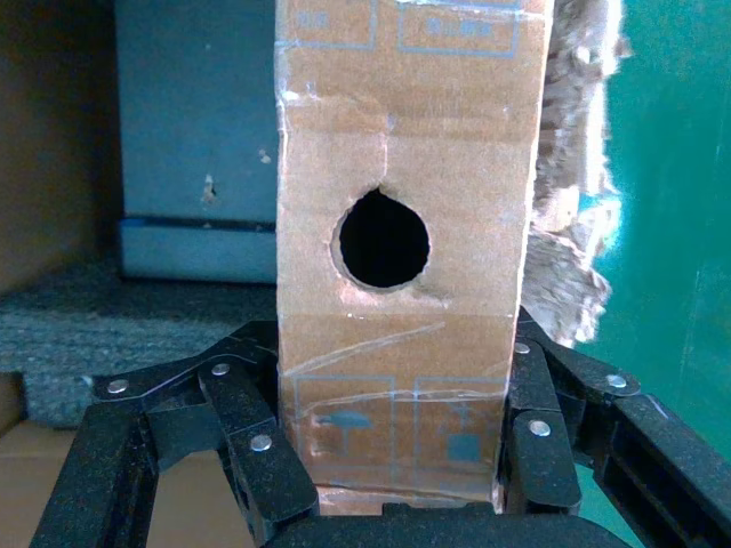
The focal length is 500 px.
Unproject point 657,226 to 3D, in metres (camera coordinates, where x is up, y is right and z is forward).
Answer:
(0.037, 0.229, 0.383)

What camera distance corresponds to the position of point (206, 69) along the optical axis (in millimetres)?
328

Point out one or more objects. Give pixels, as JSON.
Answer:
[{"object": "cardboard box", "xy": [412, 228]}]

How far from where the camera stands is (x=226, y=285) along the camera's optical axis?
1.177ft

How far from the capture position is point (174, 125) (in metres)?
0.34

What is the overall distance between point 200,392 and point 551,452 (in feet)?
0.24

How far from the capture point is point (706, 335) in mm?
416

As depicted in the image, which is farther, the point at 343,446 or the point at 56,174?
the point at 56,174

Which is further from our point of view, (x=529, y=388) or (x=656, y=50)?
(x=656, y=50)

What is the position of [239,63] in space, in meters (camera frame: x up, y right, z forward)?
(0.138, -0.083, 0.329)

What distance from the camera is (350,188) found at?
8.9 centimetres

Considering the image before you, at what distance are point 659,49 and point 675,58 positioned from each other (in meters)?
0.01

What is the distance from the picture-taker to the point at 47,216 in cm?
33.6

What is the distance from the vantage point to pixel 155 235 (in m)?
0.34

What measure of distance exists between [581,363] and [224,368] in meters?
0.08

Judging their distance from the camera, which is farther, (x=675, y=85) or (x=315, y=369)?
(x=675, y=85)

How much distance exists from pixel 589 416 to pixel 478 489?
0.094 feet

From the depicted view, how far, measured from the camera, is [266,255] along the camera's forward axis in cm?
35.5
